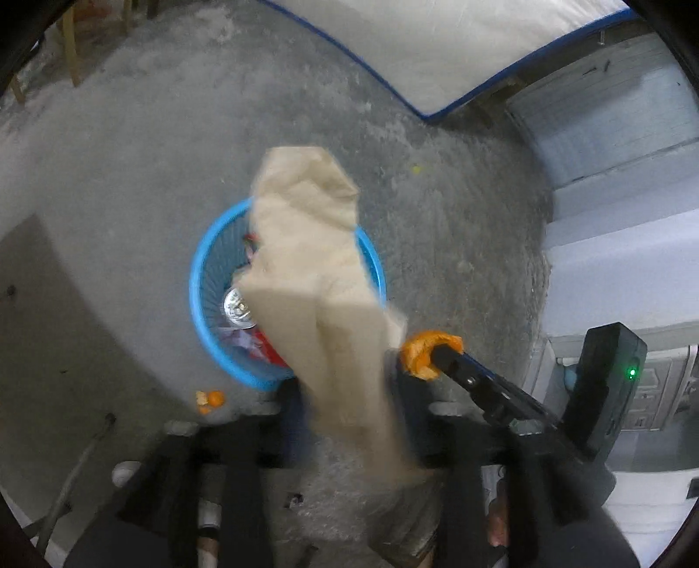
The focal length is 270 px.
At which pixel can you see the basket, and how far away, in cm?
[205,315], 27.0 cm

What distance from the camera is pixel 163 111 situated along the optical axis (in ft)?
1.363

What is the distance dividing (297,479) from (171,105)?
915mm

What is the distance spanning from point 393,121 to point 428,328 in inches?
25.85

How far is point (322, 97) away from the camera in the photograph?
0.621 m

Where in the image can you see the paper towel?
(315,271)

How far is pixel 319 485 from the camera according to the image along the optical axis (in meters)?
0.495

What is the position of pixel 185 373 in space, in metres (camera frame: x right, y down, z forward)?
(-0.293, 0.147, 0.410)

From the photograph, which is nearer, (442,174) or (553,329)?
(442,174)

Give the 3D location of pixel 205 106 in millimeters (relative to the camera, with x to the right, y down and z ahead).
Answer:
(-344, -451, 467)

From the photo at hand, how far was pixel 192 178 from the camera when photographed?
451mm

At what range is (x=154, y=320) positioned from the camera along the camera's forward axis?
1.300 ft

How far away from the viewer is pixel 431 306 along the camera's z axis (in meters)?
0.697

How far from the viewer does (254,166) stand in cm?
51.8

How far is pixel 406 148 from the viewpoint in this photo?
2.421 feet

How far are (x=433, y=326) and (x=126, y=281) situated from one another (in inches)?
28.55

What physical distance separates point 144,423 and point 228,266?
346 mm

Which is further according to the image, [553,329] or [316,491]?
[553,329]

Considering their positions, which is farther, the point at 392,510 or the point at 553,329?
the point at 553,329
